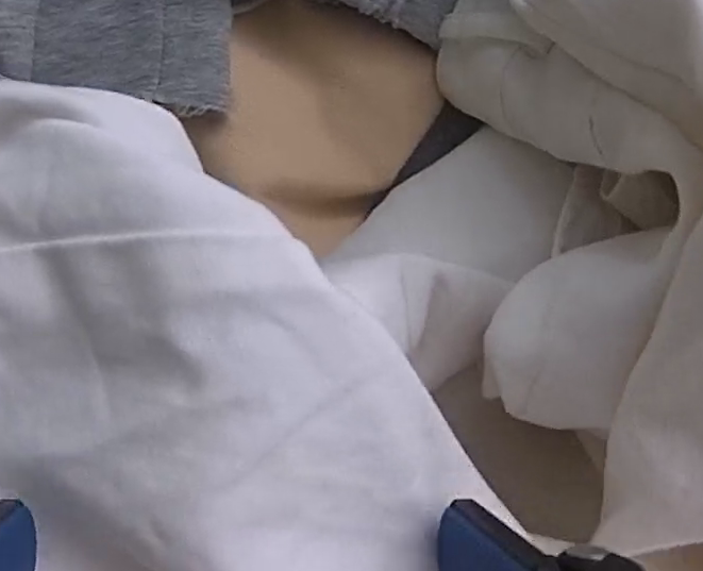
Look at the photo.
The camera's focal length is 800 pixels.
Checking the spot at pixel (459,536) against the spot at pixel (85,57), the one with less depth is the spot at pixel (459,536).
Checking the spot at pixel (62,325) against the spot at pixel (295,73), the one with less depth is the spot at pixel (62,325).
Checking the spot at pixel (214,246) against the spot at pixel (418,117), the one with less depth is the spot at pixel (214,246).
